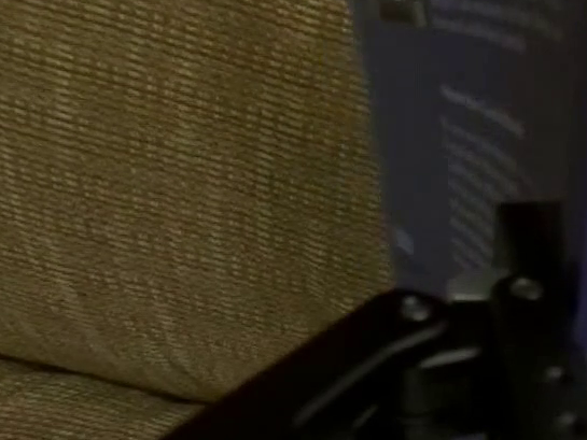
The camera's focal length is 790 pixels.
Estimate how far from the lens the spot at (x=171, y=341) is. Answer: approximately 37.8 centimetres
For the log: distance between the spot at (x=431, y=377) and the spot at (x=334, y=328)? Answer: approximately 1.7 centimetres
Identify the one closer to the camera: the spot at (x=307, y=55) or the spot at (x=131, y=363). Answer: the spot at (x=307, y=55)
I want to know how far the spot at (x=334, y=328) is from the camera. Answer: approximately 11.7 centimetres
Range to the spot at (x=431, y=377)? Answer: approximately 11.9 centimetres
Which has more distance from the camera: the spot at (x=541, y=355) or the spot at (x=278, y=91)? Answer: the spot at (x=278, y=91)
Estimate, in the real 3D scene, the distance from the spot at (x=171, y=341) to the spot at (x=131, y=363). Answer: approximately 2.9 centimetres
